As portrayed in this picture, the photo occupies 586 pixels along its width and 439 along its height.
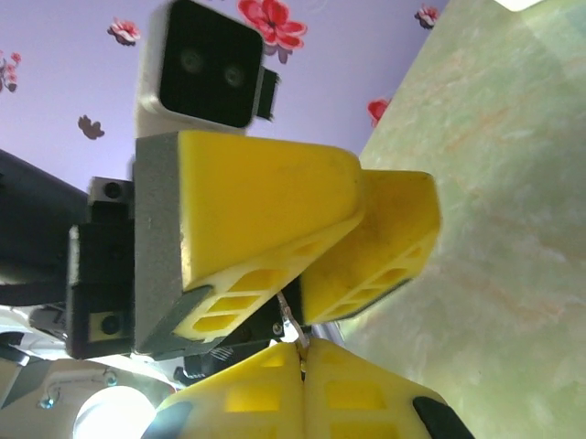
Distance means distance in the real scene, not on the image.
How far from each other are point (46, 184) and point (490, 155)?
0.341 metres

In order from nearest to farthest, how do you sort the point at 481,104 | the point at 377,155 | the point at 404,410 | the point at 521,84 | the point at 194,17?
the point at 404,410
the point at 194,17
the point at 521,84
the point at 481,104
the point at 377,155

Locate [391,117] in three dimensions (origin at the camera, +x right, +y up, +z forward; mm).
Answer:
(148, 159, 551)

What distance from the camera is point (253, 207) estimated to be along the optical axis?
0.216 ft

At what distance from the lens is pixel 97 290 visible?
11.2 centimetres

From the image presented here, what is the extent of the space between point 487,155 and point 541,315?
16.2 centimetres

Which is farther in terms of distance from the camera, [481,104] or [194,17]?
[481,104]

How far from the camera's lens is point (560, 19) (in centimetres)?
32.1

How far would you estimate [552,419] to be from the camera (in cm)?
19.7

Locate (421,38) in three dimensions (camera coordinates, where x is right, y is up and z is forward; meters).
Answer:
(0.226, 0.325, 0.634)

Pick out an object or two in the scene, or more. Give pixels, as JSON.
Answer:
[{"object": "key", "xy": [290, 320]}]

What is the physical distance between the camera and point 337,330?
43.2cm

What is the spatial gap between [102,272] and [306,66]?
58.4 centimetres

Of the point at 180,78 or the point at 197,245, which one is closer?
the point at 197,245

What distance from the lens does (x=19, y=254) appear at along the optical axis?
0.158 m

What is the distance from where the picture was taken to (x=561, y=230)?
0.778 feet

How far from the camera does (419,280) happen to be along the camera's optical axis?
1.121 feet

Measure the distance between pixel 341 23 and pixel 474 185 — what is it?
0.420 meters
